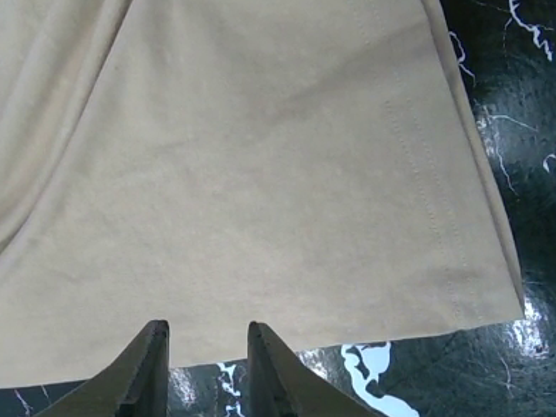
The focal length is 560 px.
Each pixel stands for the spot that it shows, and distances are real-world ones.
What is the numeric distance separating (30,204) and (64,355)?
0.091 metres

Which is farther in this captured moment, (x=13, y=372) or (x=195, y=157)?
(x=13, y=372)

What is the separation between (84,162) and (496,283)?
0.192 m

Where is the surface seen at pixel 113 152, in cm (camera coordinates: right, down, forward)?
(-7.9, -2.6, 26.2)

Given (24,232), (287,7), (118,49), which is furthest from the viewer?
(24,232)

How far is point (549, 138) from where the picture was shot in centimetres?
21.6

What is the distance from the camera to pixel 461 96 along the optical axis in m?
0.219

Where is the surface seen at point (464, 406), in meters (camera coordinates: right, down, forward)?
(0.083, 0.089, 0.251)

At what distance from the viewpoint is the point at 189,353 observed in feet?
0.924

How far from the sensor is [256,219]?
0.253 metres

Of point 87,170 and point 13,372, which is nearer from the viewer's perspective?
point 87,170

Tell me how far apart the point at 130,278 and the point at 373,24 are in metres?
0.163

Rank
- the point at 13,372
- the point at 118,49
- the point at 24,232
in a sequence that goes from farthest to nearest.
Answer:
1. the point at 13,372
2. the point at 24,232
3. the point at 118,49

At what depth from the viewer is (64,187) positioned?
0.896 ft

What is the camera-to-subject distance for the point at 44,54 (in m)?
0.256

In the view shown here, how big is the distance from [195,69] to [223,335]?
0.415ft

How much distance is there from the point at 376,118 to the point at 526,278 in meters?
0.087

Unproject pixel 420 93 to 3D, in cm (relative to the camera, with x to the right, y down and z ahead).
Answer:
(5.3, -4.3, 22.2)

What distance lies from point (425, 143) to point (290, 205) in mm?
60

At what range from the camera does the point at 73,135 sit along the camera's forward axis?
26.4cm

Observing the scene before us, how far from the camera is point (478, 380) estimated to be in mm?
246

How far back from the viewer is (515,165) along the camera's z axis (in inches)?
8.69

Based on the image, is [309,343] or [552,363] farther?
[309,343]
